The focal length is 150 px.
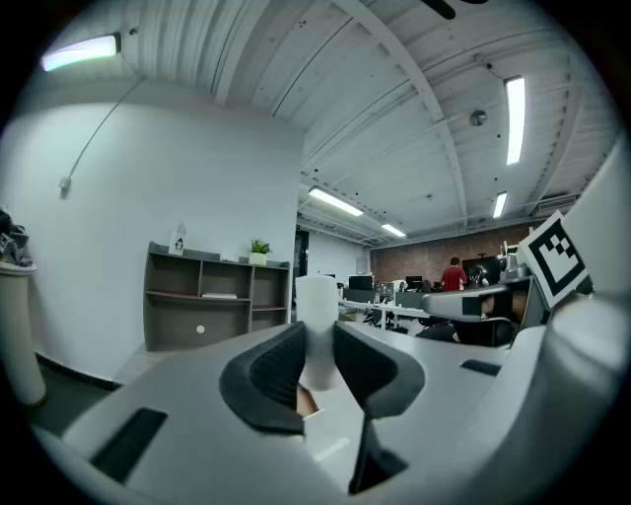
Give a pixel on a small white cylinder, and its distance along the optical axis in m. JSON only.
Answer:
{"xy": [317, 308], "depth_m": 0.109}

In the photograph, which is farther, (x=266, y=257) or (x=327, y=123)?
(x=327, y=123)

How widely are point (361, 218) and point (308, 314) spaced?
12.690 feet

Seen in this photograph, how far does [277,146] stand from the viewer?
120.5cm

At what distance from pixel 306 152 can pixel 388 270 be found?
182.09 inches

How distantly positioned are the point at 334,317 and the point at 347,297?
3060mm

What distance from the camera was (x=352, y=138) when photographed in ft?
4.984

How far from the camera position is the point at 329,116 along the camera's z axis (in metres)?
1.287

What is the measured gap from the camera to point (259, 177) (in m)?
1.067

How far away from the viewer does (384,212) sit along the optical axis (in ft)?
11.013

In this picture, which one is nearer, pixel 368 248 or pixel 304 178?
pixel 304 178

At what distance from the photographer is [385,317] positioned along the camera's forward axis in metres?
2.228

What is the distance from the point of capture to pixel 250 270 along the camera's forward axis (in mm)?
887

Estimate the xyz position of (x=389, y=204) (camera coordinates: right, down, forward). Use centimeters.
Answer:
(161.4, -101.8, 298.4)

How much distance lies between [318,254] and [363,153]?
122.95 inches

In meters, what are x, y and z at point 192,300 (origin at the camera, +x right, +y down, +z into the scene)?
(-0.728, 0.291, 0.707)

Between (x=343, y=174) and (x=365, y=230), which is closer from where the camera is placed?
(x=343, y=174)

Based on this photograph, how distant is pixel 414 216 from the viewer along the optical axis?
337.6 cm
